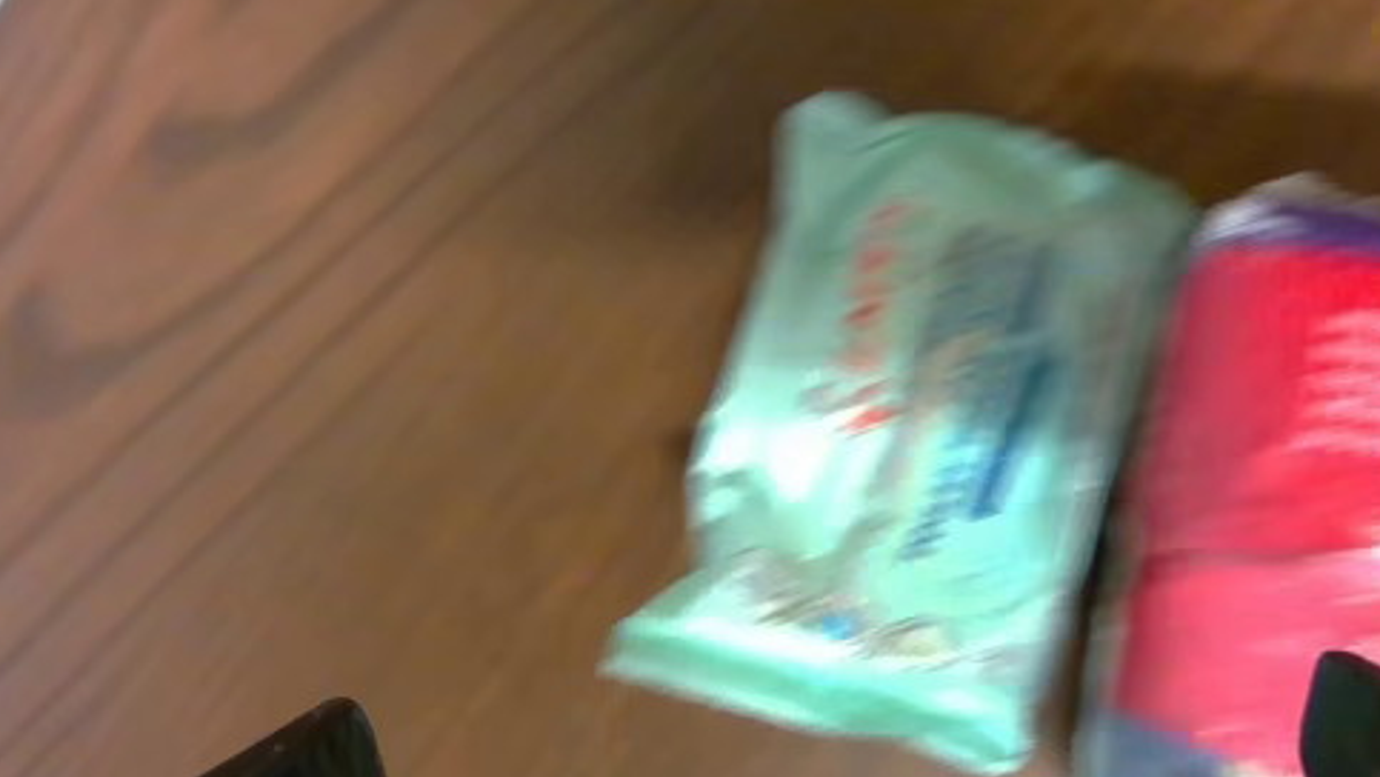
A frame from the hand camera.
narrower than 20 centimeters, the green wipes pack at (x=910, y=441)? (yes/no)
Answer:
yes
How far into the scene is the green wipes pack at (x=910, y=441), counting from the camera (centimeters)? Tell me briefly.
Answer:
Looking through the camera, the green wipes pack at (x=910, y=441) is about 16.6 centimeters away.
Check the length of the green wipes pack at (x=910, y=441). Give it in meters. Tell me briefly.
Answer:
Tip to tip, the green wipes pack at (x=910, y=441) measures about 0.115 meters.
